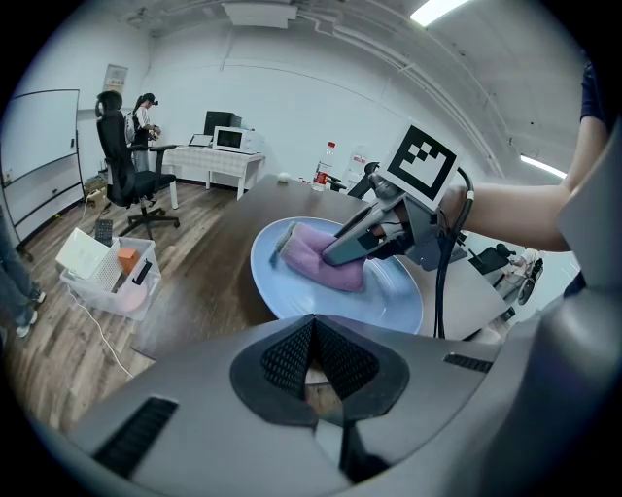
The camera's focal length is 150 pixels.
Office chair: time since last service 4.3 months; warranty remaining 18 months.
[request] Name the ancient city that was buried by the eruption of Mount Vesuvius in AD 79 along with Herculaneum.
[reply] Pompeii
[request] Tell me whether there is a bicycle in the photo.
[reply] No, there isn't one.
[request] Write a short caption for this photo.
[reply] A gripper holds a purple cloth against a blue plate on a dark table.
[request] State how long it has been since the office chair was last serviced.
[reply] 4.3 months
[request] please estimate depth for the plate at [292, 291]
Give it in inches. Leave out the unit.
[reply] 6.6
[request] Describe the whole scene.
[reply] A fisheye view shows a hand-held gripper pressing a purple cloth onto a blue plate on a dark table, with another gripper's jaws in the foreground. Behind it is a white-walled room with a wood-look floor, a black office chair, a whiteboard and a plastic bin of items. A person in a dark cap stands near a table with a checked cover at the back.
